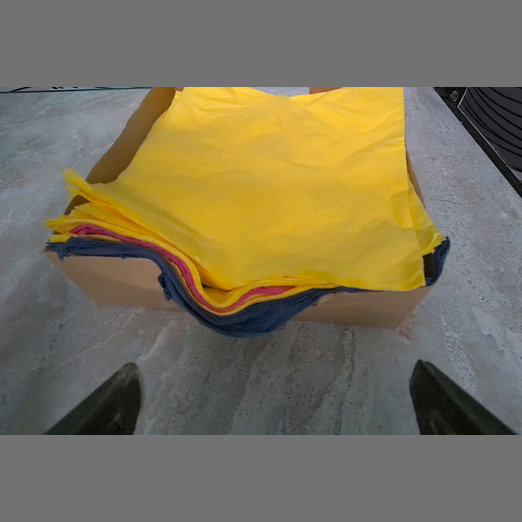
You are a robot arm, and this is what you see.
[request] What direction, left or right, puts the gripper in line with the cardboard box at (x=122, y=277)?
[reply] Left.
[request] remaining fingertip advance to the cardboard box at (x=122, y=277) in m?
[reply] Approx. 0.063 metres.
